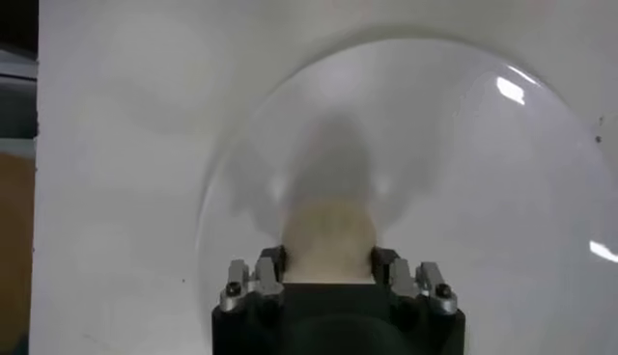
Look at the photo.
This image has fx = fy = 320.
<question>How far does the plate near (463, 173) lie from the point of view of this shot?</question>
<answer>25.0 cm.</answer>
<question>Report the depth value at the surface at (536, 17).</question>
<answer>25.5 cm.</answer>
<question>Please compare the surface at (451, 338) and the surface at (415, 192) and say which is nearer to the camera.</question>
<answer>The surface at (451, 338).</answer>
<question>Looking at this photo, what's the depth of the surface at (387, 245)?</question>
<answer>24.9 cm.</answer>
<question>Length of the straight line joining the plate near (463, 173) and the surface at (415, 192)?</question>
<answer>4.2 cm.</answer>
